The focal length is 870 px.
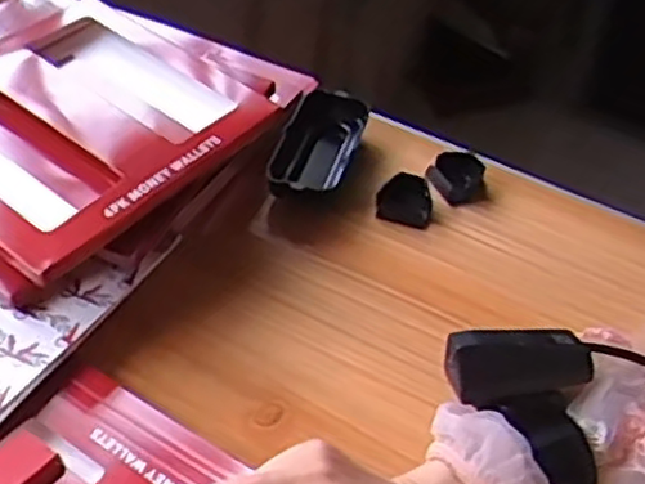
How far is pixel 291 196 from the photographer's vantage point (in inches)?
24.24

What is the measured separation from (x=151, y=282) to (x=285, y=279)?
87mm

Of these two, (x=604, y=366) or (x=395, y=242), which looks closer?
(x=604, y=366)

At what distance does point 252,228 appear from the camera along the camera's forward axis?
61.1cm

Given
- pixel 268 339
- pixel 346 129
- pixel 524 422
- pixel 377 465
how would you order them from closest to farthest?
pixel 524 422 → pixel 377 465 → pixel 268 339 → pixel 346 129

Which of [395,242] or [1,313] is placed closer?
[1,313]

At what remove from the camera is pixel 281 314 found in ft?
1.81

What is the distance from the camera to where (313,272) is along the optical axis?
57.8cm

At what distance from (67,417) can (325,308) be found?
0.557ft

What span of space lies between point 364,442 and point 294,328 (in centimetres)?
9.0

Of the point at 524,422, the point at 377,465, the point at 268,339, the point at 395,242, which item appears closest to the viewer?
the point at 524,422

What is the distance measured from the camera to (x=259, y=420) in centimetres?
49.5

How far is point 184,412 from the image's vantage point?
1.618 feet

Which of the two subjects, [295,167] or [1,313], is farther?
[295,167]

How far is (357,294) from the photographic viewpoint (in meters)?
0.56

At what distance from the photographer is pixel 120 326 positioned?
0.52m

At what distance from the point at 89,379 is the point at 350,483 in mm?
191

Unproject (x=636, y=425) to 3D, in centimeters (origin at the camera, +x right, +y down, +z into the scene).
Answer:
(15.5, 9.1, 42.5)

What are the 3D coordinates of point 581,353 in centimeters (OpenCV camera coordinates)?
(13.1, 5.6, 43.6)

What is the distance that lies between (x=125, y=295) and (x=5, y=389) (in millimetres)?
87

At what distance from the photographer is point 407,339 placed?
542 mm

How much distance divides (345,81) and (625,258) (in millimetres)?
1456

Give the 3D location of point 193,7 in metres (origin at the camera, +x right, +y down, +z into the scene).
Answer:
(-0.259, -0.472, 1.762)
